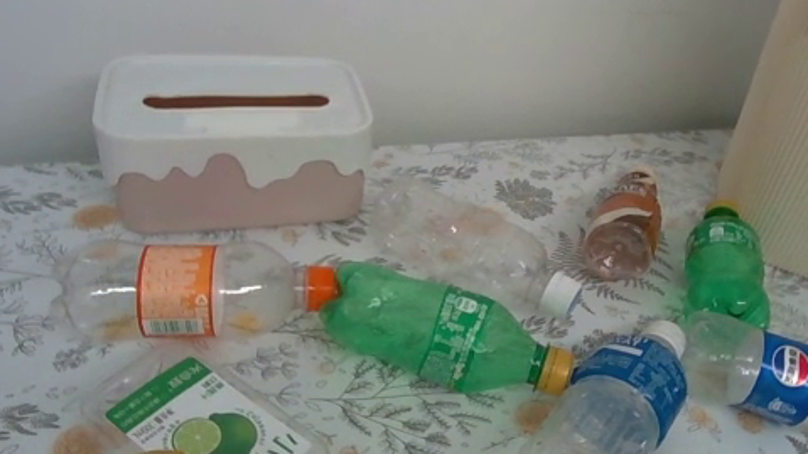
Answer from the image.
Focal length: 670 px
Which side of the green bottle at (454, 338) needs a block so the brown bottle at (623, 232) can't slide sideways into it, left or right, from the camera's view?
right
In top-left-origin pixel coordinates, would checking whether the y of the green bottle at (454, 338) exceeds the y of the brown bottle at (623, 232) return true?
yes
To slide the green bottle at (454, 338) toward the brown bottle at (623, 232), which way do I push it, left or right, from the camera's view?
right
After spinning the image a full circle, would the tissue box at (211, 140) lie right or left of centre?
left
Which half of the photo should I crop off to remove the tissue box at (211, 140), left or right?
left
